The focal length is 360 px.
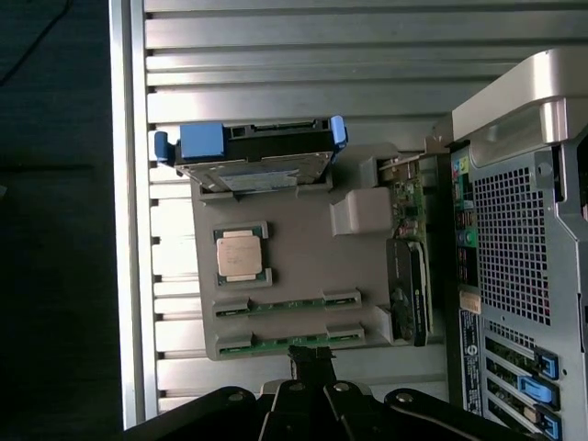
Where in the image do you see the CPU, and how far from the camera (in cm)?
[242,253], 35.7 cm

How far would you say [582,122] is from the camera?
0.728ft

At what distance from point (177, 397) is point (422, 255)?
28.5cm

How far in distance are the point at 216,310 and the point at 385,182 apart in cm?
20.5

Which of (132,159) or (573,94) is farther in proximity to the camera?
(132,159)

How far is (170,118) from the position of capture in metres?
0.382

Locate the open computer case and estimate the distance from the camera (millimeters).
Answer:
(514, 231), 277 millimeters

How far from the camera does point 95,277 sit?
3.963 ft

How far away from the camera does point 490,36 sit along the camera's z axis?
39.3cm

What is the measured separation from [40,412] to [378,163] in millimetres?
1430

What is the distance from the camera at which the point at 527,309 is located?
26.3 centimetres

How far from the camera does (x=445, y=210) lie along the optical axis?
1.229 feet

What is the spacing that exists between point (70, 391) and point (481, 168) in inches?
55.29

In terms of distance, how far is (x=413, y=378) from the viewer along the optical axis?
37.7 cm

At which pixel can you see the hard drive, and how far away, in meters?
(251, 155), 0.226 meters

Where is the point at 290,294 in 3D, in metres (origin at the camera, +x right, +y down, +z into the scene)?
(-0.002, 0.071, 0.370)

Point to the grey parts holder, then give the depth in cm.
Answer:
(303,265), 37.2 cm

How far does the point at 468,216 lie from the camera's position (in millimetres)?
343

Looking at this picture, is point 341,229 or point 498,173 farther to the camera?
point 341,229

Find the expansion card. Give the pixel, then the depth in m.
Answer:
(409, 281), 0.304 m

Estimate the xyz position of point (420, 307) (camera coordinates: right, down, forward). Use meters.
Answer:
(0.106, 0.069, 0.302)

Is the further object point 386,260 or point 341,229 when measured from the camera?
point 386,260
